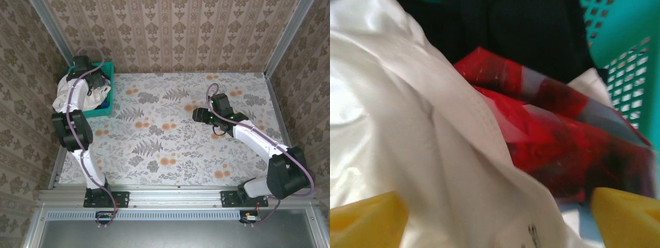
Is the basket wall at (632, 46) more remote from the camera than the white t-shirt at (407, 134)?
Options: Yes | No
Yes
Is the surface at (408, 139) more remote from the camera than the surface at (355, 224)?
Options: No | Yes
Yes
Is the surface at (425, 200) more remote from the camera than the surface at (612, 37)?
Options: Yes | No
No
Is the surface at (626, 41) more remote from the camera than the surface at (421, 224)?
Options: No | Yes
Yes
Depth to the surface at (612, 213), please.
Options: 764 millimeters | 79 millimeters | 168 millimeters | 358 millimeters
79 millimeters
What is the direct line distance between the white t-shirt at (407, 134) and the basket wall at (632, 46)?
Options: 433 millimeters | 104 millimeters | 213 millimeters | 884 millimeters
213 millimeters
